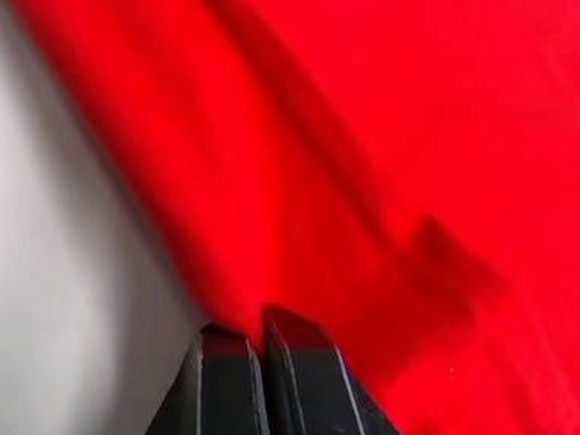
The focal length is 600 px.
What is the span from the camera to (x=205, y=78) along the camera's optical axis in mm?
120

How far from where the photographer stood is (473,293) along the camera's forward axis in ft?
0.341

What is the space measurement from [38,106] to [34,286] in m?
0.042

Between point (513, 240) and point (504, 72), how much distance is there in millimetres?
49

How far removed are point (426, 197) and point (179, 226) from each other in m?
0.048

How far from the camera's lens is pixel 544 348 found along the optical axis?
0.104m

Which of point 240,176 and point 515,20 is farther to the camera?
point 515,20

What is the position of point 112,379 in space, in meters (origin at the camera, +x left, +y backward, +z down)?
(0.029, -0.094, 0.026)

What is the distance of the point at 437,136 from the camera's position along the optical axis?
0.426 ft

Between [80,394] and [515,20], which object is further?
[515,20]

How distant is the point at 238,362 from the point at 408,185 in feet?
0.193

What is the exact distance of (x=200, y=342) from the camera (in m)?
0.076

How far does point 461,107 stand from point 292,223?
0.052 metres

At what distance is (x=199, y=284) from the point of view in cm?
9.6

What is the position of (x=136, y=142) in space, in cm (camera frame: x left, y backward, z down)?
(2.8, -10.9, -1.4)

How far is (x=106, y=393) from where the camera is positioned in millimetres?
93

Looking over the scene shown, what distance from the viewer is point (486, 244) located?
0.373ft

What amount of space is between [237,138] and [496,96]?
6.4 centimetres

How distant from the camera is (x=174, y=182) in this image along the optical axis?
0.342 feet

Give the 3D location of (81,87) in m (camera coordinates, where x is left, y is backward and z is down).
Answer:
(0.041, -0.116, -0.026)

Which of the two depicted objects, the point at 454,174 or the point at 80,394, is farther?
the point at 454,174
